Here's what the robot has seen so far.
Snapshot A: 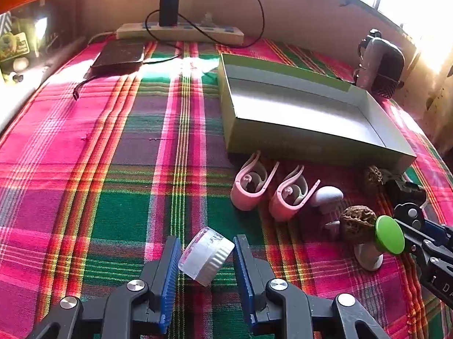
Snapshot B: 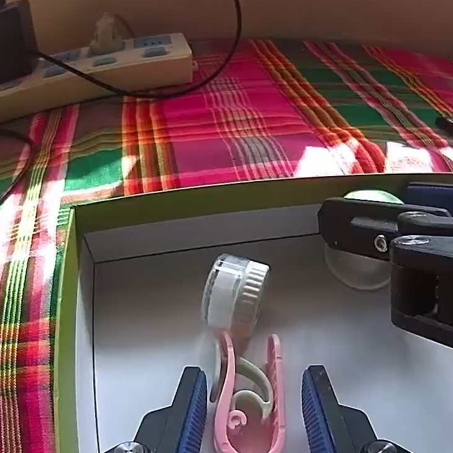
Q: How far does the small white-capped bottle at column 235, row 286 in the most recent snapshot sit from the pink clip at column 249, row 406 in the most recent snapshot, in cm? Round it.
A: 4
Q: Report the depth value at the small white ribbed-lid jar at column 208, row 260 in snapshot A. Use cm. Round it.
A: 10
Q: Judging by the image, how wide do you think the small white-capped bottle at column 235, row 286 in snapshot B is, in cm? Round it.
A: 2
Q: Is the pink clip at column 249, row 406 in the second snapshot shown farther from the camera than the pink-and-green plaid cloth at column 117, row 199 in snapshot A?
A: no
